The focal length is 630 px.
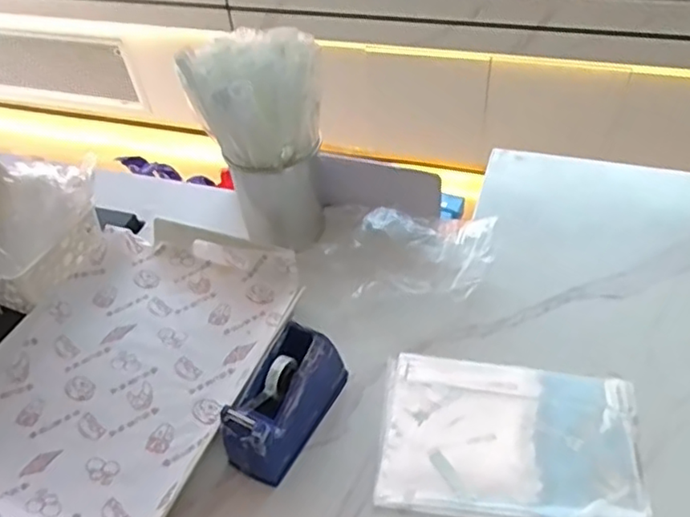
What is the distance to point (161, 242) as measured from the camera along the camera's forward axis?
78.7cm

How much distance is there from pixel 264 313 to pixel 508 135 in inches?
61.16

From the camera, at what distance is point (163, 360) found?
0.675 m

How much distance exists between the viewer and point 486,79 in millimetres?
1965

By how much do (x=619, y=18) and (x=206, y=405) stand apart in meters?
1.661

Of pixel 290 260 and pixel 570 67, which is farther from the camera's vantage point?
pixel 570 67

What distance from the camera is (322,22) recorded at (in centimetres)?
198.5

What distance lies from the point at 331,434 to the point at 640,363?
321 millimetres

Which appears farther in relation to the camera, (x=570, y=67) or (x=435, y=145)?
(x=435, y=145)

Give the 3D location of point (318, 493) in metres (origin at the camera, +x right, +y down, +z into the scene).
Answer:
(-0.025, 0.214, 0.565)

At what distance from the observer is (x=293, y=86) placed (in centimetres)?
62.2

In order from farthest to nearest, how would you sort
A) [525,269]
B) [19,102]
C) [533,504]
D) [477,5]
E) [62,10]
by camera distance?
[19,102] > [62,10] > [477,5] > [525,269] > [533,504]

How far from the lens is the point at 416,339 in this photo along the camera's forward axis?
2.207 feet

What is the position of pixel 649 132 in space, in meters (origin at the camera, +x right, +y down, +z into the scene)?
(0.935, -0.386, 1.957)

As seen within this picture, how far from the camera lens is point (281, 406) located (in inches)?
21.89

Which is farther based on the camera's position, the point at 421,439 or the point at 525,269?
the point at 525,269

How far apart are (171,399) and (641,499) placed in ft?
1.460

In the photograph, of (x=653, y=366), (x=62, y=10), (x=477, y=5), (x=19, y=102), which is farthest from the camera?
(x=19, y=102)

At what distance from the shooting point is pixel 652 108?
75.44 inches

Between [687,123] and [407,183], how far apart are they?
1.497 meters

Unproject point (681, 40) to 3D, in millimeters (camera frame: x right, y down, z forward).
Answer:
(934, -605, 1776)

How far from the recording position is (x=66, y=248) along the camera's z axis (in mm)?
710

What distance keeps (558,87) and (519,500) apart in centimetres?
166.0
